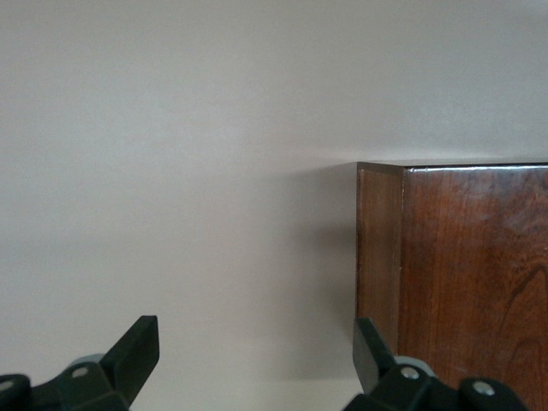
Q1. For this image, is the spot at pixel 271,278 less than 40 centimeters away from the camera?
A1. no

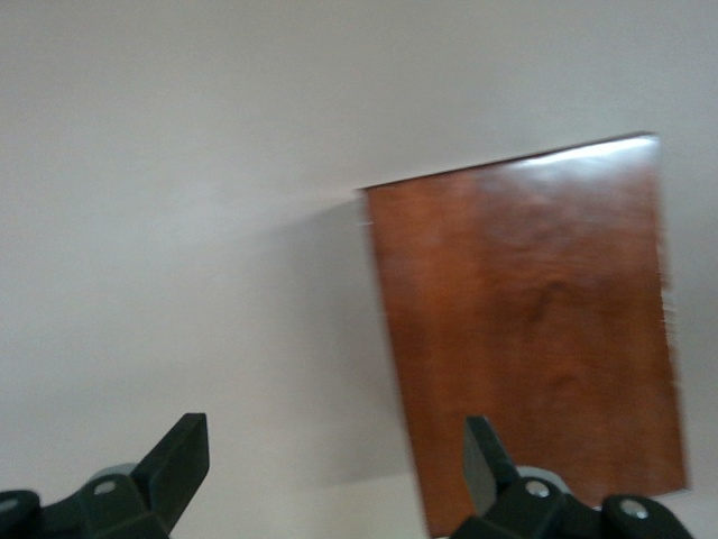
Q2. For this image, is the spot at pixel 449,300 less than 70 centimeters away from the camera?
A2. yes

